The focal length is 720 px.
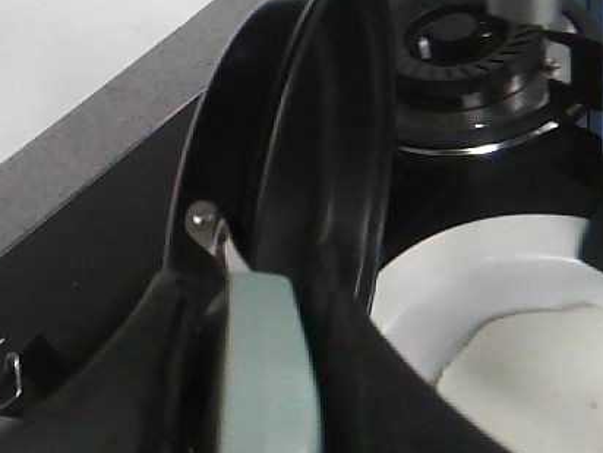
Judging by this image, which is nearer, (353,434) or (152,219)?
(353,434)

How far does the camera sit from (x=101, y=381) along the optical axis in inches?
3.37

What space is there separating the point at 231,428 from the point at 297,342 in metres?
0.017

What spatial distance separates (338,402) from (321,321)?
1.8 cm

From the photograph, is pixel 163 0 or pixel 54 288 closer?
pixel 54 288

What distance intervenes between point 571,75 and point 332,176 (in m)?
0.230

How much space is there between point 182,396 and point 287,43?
9.9 centimetres

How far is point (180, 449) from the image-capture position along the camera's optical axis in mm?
86

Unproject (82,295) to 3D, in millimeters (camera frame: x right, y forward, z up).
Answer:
(-143, 469, -45)

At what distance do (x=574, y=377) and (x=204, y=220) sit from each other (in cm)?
22.3

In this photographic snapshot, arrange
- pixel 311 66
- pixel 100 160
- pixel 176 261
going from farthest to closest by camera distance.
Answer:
pixel 100 160, pixel 311 66, pixel 176 261

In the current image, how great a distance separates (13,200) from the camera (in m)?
0.562

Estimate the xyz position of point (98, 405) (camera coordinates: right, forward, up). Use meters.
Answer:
(-0.022, 0.080, -0.020)

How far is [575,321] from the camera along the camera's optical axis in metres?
0.332

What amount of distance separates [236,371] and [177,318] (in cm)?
1.7

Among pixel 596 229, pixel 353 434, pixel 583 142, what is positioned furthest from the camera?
pixel 583 142

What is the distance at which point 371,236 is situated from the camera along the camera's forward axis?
0.952ft

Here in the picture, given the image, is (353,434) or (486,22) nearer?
(353,434)

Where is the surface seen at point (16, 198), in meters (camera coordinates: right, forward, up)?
(-0.227, 0.562, 0.022)

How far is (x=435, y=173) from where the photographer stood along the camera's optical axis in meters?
0.453

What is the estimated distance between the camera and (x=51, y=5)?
544 mm

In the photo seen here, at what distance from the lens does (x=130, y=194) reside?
525 millimetres

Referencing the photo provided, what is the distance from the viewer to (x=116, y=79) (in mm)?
633
